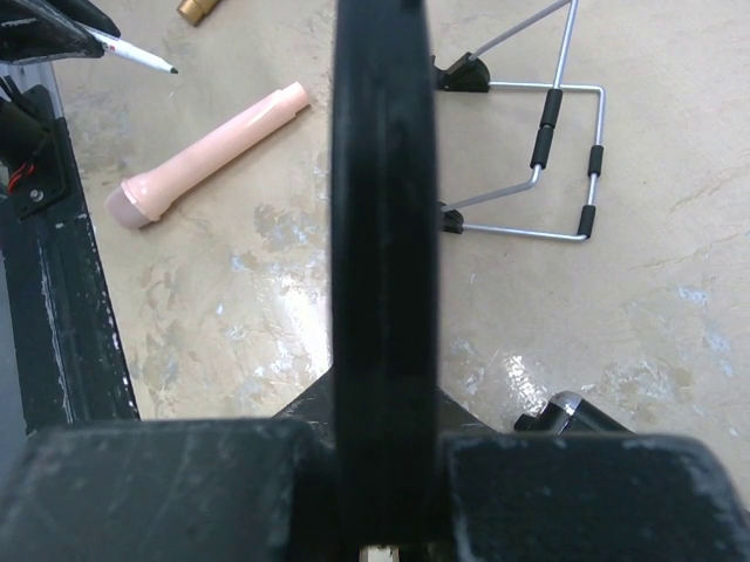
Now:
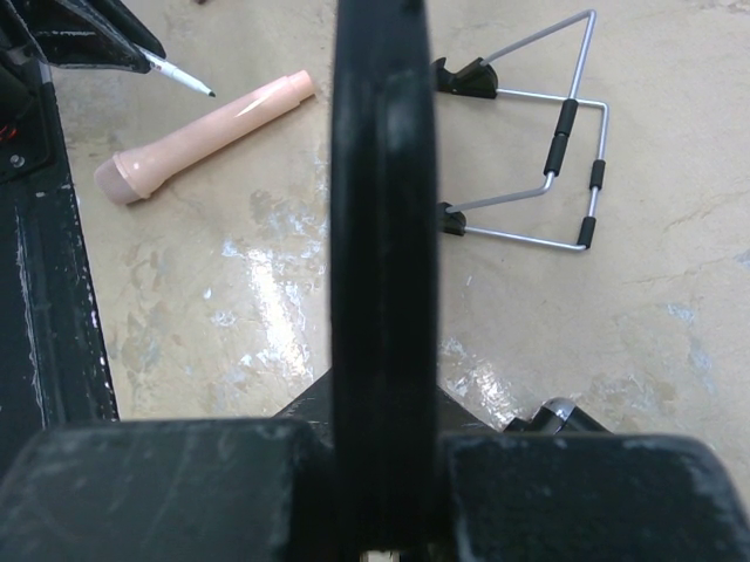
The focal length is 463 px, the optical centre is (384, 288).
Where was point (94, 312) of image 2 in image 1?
[115, 334]
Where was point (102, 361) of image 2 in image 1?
[125, 381]
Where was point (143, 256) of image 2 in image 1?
[157, 277]
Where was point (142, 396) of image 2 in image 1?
[164, 412]
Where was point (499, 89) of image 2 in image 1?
[492, 82]
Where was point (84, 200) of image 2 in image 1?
[100, 228]
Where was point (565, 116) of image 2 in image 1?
[550, 107]
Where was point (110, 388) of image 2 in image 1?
[134, 406]
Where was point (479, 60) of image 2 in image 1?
[468, 55]
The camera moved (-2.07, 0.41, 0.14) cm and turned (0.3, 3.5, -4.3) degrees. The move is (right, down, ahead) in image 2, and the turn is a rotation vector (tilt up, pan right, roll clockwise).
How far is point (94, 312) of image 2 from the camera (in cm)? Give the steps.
In image 1: (115, 334)
Lens distortion: small
Corrected for the turn = (115, 334) rotated by (-0.3, -3.5, 4.3) degrees = (73, 316)
Parallax in x = 73 - 94 = -21 px
Pixels from centre = 73 - 384 = -311 px
Depth = (focal length · move right - pixels from centre · move ahead) / parallax = (463 · (-2.07) - (-311) · 0.14) / (-21) = (-958.41 - (-43.54)) / (-21) = -914.87 / (-21) = 43.6 cm
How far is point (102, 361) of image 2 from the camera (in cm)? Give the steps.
In image 1: (125, 381)
Lens distortion: small
Corrected for the turn = (125, 381) rotated by (-0.3, -3.5, 4.3) degrees = (80, 366)
Parallax in x = 80 - 102 = -22 px
Pixels from centre = 80 - 384 = -304 px
Depth = (focal length · move right - pixels from centre · move ahead) / parallax = (463 · (-2.07) - (-304) · 0.14) / (-22) = (-958.41 - (-42.56)) / (-22) = -915.85 / (-22) = 41.6 cm
